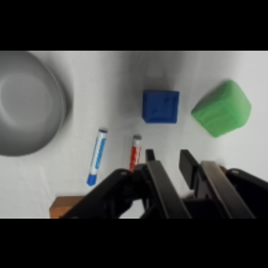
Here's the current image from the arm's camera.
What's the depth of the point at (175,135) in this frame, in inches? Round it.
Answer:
14 inches, roughly.
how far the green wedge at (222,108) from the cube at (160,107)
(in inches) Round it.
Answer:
Approximately 5 inches.
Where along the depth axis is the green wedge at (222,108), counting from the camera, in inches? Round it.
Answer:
12 inches, roughly.
